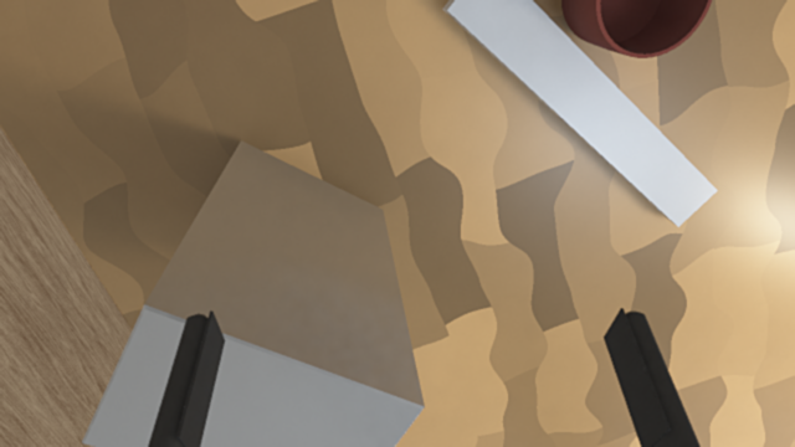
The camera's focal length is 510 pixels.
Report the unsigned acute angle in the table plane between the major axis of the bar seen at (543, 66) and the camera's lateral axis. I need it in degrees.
40
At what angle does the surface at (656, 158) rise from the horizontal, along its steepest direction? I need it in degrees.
0
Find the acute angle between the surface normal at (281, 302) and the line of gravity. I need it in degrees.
90
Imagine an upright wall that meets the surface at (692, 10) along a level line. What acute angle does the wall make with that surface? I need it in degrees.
1
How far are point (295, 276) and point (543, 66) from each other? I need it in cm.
18.5
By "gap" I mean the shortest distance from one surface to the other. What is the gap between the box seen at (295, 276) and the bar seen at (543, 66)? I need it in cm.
11.3
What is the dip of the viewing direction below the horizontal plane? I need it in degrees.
64
